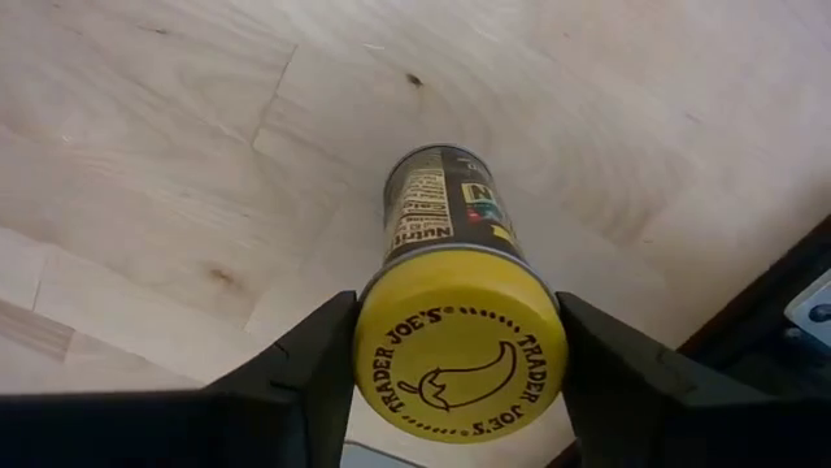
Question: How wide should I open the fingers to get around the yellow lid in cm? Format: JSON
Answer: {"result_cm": 4.4}

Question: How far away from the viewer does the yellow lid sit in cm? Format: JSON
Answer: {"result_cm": 8.7}

